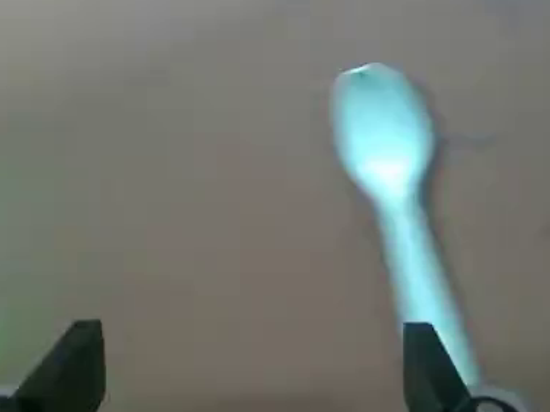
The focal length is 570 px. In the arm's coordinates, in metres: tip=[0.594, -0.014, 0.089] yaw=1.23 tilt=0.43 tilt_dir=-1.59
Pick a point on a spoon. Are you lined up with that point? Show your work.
Spoon: pixel (381, 124)
Spot straight below the gripper: (351, 219)
Offset right in the image ≈ 0.012 m
Offset up in the image ≈ 0.041 m
Image right, in the arm's axes = (cos(yaw), sin(yaw)) = (cos(1.23), sin(1.23)) = (0.334, 0.942)
Image up, in the arm's axes = (-sin(yaw), cos(yaw)) = (-0.942, 0.334)
Move = offset right · image right + offset up · image up = 0.012 · (0.334, 0.942) + 0.041 · (-0.942, 0.334) = (-0.035, 0.025) m
New position = tip + move = (0.594, -0.014) + (-0.035, 0.025) = (0.559, 0.011) m
Length of the move = √((-0.035)² + 0.025²) = 0.043 m
Lined up (within 0.02 m)? 0.043 ≥ 0.02, so no
